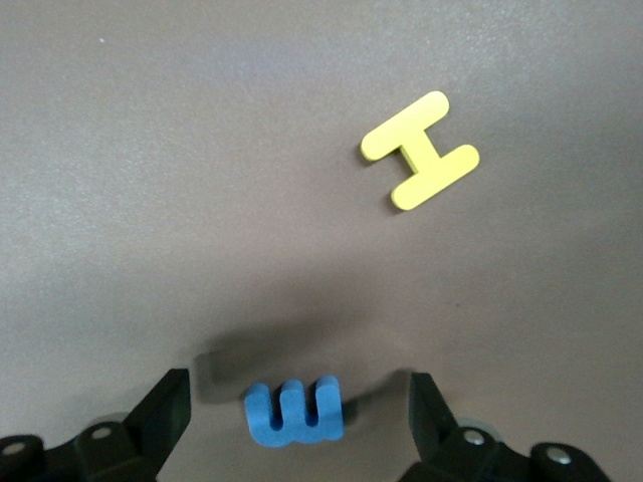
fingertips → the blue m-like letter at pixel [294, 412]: 18 millimeters
